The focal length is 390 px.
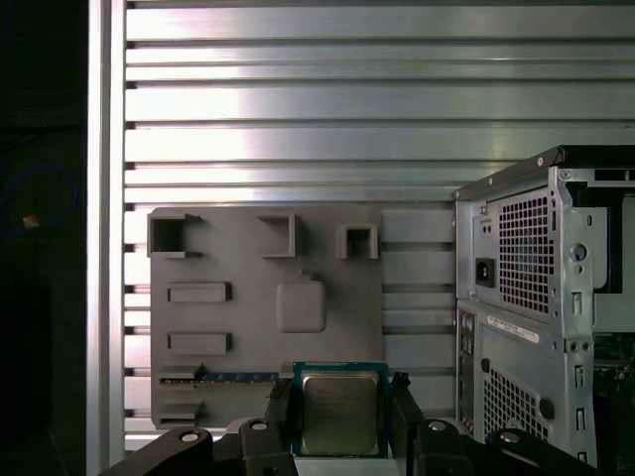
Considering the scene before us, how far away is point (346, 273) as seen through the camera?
371 mm

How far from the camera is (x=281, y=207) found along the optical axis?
1.237 ft

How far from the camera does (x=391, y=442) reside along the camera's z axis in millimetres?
140

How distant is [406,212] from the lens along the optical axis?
14.87 inches

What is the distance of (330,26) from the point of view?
38.1cm

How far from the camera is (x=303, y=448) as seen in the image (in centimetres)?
15.0

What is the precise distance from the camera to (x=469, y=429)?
33.3 cm

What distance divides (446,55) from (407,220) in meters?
0.166

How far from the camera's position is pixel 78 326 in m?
1.230

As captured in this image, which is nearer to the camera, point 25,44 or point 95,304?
point 95,304

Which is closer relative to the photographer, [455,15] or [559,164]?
[559,164]

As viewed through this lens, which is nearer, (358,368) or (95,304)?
(358,368)

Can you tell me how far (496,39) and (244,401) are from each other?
16.67 inches

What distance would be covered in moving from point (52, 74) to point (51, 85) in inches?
1.40

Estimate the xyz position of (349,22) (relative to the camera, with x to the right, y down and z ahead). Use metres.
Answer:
(0.033, -0.216, 0.380)

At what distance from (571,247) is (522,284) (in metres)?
0.078

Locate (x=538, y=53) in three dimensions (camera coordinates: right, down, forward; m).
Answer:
(0.216, -0.185, 0.377)

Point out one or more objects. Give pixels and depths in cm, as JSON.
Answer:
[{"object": "cpu", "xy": [338, 414], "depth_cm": 14.9}]
